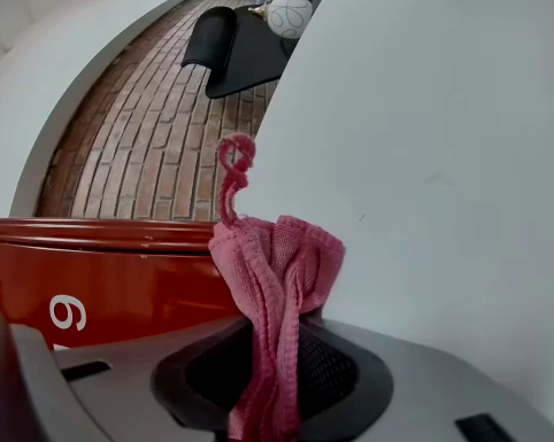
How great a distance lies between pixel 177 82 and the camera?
601 mm

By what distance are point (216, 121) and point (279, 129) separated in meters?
0.562

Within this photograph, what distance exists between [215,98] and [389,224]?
0.677m

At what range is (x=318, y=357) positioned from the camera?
6.8cm

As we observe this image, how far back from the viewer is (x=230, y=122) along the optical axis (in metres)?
0.634

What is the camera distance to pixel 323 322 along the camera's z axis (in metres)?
0.094

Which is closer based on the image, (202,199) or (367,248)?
(367,248)

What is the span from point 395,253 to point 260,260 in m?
0.068

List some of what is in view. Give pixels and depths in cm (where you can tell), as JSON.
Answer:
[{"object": "red box wall", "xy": [107, 282]}, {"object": "table", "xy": [463, 157]}, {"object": "cloth", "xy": [274, 282], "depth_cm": 9.5}]

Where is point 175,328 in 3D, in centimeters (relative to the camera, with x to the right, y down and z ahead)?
(-6.5, 6.9, 9.0)

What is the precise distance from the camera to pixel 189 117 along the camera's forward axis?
57.5cm

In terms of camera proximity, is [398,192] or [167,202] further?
[167,202]

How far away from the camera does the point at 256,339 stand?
0.086 m

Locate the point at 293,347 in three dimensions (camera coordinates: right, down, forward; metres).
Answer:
(0.010, 0.071, 0.083)

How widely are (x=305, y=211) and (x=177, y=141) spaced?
0.615 meters

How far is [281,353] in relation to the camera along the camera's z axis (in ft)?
0.272

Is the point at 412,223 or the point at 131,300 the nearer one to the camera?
the point at 412,223

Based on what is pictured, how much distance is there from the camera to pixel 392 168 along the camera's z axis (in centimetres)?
6.6
